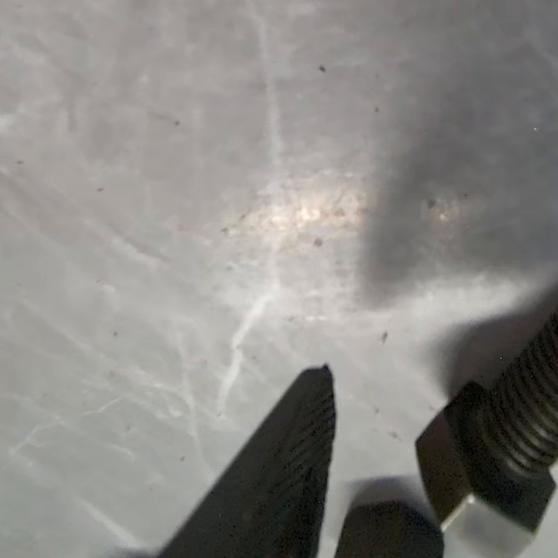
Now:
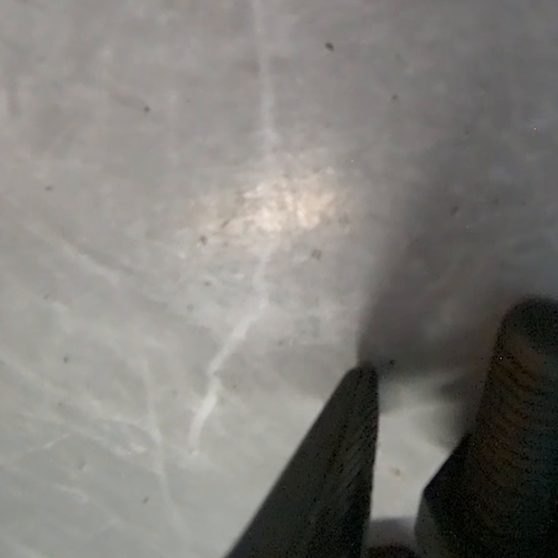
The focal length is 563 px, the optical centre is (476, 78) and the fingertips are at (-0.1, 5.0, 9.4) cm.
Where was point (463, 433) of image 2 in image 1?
[450, 397]
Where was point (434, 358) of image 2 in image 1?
[420, 331]
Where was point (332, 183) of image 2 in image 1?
[329, 181]
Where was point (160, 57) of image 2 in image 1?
[187, 80]
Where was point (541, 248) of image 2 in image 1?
[506, 236]
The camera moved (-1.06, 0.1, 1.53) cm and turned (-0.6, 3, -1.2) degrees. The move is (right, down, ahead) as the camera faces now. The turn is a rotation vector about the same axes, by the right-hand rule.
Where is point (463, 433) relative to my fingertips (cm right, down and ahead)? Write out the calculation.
Match in image 1: (450, 397)
Lens distortion: small
With the camera's turn undone = (450, 397) rotated by (0.6, -3, 1.2) degrees = (414, 390)
Disparity in x = 414 − 463 = -49 px
Pixels from centre = 414 − 476 = -62 px
Depth = (focal length × move right − pixels from centre × move ahead) / disparity = (563 × (-1.06) − (-62) × 1.53) / (-49) = (-596.78 − (-94.86)) / (-49) = -501.92 / (-49) = 10.2 cm
Right of the camera ≈ -0.2 cm
Down from the camera ≈ 6.0 cm
Offset = (right, down, depth) − fingertips = (-0.2, 6.0, 10.2) − (-0.1, 5.0, 9.4) = (-0.1, 1.0, 0.8) cm
Between the fingers? maybe
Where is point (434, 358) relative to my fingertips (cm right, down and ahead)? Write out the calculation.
Match in image 1: (420, 331)
Lens distortion: small
With the camera's turn undone = (420, 331) rotated by (0.6, -3, 1.2) degrees = (385, 324)
Disparity in x = 385 − 434 = -49 px
Pixels from centre = 385 − 476 = -91 px
Depth = (focal length × move right − pixels from centre × move ahead) / disparity = (563 × (-1.06) − (-91) × 1.53) / (-49) = (-596.78 − (-139.23)) / (-49) = -457.55 / (-49) = 9.3 cm
Right of the camera ≈ -0.7 cm
Down from the camera ≈ 4.4 cm
Offset = (right, down, depth) − fingertips = (-0.7, 4.4, 9.3) − (-0.1, 5.0, 9.4) = (-0.6, -0.6, -0.1) cm
Between the fingers? yes
